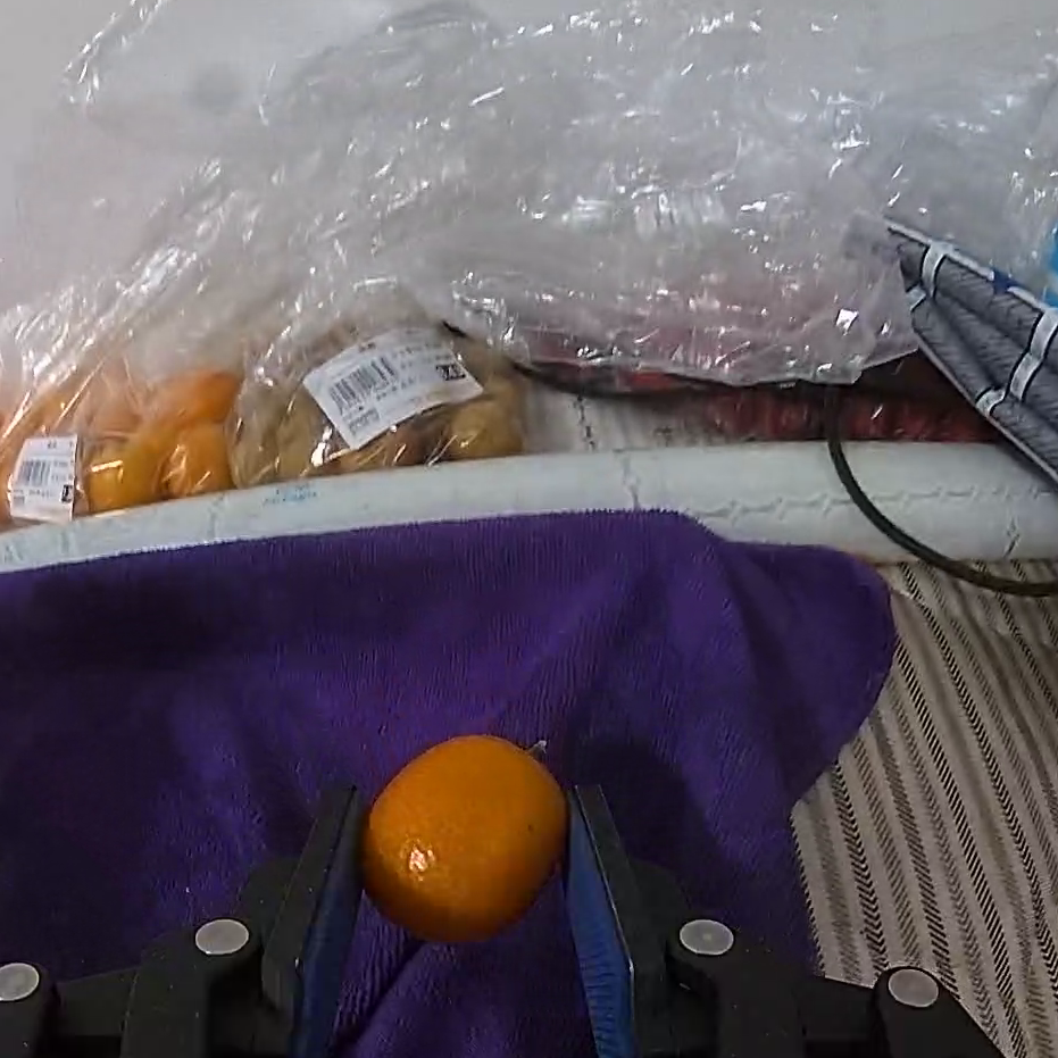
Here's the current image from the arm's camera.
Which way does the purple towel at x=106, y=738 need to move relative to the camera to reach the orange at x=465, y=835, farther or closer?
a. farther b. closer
b. closer
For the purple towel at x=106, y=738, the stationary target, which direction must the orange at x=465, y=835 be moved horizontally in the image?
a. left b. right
a. left
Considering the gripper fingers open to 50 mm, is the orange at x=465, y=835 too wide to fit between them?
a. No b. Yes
a. No
